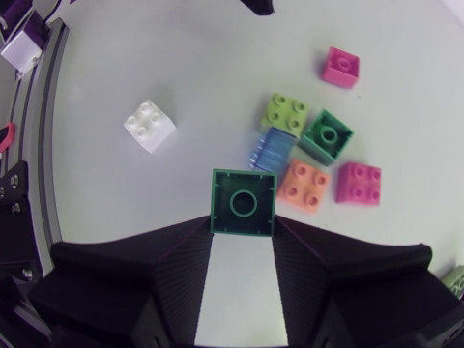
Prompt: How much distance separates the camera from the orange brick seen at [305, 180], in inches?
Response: 5.9 inches

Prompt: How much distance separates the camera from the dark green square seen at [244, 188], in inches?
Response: 4.2 inches

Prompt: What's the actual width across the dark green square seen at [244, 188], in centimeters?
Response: 3.0 centimeters

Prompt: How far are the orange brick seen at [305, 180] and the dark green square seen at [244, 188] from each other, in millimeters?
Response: 60 millimeters

